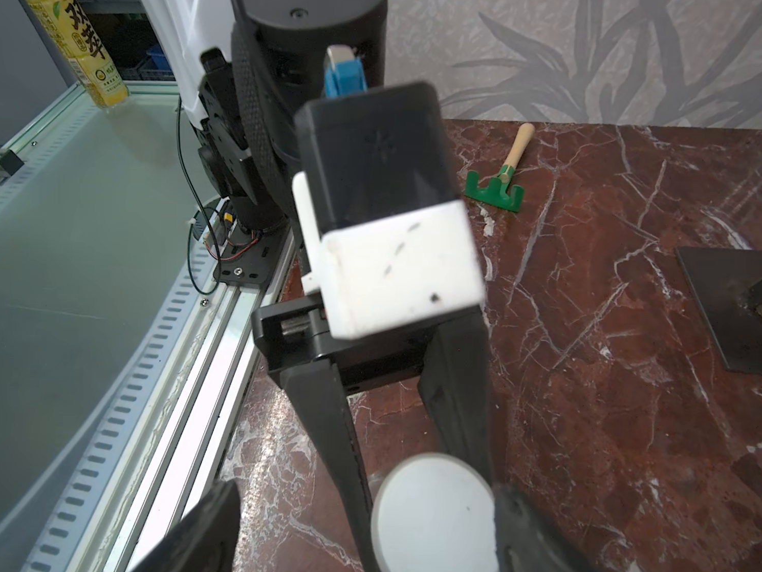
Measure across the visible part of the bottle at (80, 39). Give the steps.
Actual size ≈ 6.1 cm
Opposite edges: (62, 52), (94, 31)
Size in pixels = sqrt((94 - 62)^2 + (52 - 31)^2) = 38 px
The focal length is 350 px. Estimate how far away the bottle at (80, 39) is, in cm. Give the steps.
Depth = focal length * actual size / size in pixels = 350 * 6.1 / 38 = 56.2 cm
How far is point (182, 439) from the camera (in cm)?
33.0
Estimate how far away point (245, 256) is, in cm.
42.9
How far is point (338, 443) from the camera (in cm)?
12.8
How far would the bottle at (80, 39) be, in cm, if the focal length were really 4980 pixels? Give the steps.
Depth = focal length * actual size / size in pixels = 4980 * 6.1 / 38 = 799.4 cm
